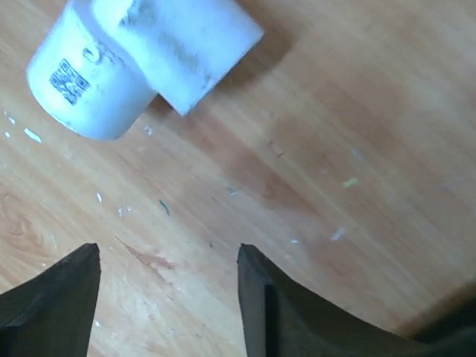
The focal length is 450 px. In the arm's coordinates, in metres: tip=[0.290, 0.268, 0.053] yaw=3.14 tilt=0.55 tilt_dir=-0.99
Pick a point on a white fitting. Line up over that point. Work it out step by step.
White fitting: at (138, 39)
Spot straight below the gripper: (196, 215)
Error right in the picture ≈ -0.005 m
Error up in the picture ≈ 0.069 m
Picture right, in the arm's axes = (cos(yaw), sin(yaw)) = (cos(3.14), sin(3.14)) = (-1.000, 0.002)
Picture up, in the arm's axes = (-sin(yaw), cos(yaw)) = (-0.002, -1.000)
Move = error right × picture right + error up × picture up = -0.005 × (-1.000, 0.002) + 0.069 × (-0.002, -1.000) = (0.005, -0.069) m
New position = tip + move = (0.290, 0.268) + (0.005, -0.069) = (0.295, 0.199) m
Length of the move = √(0.005² + (-0.069)²) = 0.069 m
Lined up before the move (within 0.02 m)? 0.069 ≥ 0.02, so no
